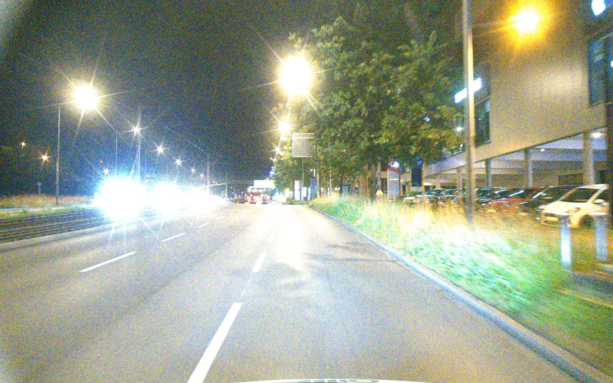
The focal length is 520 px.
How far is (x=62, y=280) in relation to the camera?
857 centimetres

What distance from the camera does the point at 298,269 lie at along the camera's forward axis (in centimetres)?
1024

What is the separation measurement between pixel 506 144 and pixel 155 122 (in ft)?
77.6

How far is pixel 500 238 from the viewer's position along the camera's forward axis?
8.82 meters

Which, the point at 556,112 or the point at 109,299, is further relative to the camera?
the point at 556,112

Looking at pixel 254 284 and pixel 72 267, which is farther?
pixel 72 267

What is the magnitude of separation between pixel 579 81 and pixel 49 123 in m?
67.1

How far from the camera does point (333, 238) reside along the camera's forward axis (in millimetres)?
17214

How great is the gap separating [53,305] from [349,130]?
2147 cm

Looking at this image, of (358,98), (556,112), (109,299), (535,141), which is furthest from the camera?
(535,141)

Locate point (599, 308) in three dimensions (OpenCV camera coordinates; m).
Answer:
(2.92, 1.16, 5.22)

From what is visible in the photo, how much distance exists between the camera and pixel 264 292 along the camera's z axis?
7.81 meters

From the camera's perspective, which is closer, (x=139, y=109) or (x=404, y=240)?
(x=404, y=240)

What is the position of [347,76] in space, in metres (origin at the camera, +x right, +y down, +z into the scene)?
(1.75, -5.18, 24.93)

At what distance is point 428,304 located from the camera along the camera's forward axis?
714 centimetres

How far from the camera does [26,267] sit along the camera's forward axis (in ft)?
32.7

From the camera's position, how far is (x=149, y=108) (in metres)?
36.5

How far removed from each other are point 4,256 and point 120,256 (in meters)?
2.53

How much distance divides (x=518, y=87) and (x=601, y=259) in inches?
997

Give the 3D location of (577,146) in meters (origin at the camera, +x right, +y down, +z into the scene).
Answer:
(15.78, -2.34, 30.61)

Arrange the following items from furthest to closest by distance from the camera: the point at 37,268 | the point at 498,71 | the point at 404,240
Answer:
the point at 498,71 > the point at 404,240 > the point at 37,268

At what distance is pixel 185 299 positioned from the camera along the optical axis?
7.30 m

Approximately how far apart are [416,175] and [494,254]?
1601 inches
